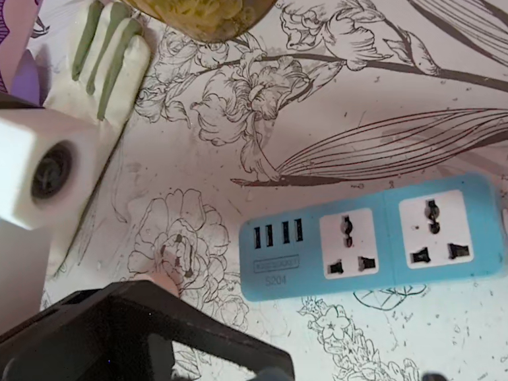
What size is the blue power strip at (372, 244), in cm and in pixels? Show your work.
Physical span ~ 15.7 cm
Edges: (240, 269), (501, 221)
Span in pixels = sqrt((501 - 240)**2 + (269 - 221)**2) = 265 px
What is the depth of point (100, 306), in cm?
17.7
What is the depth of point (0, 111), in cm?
13.5
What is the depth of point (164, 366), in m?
0.19
